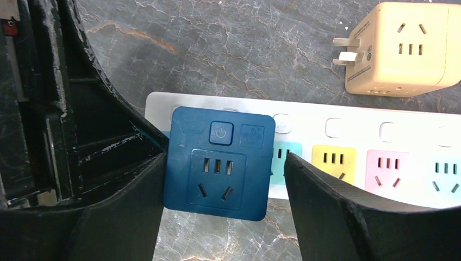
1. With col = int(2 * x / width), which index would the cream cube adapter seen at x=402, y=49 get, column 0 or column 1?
Column 1.
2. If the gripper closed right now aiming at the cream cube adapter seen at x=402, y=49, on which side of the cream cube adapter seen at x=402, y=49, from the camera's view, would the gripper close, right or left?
Left.
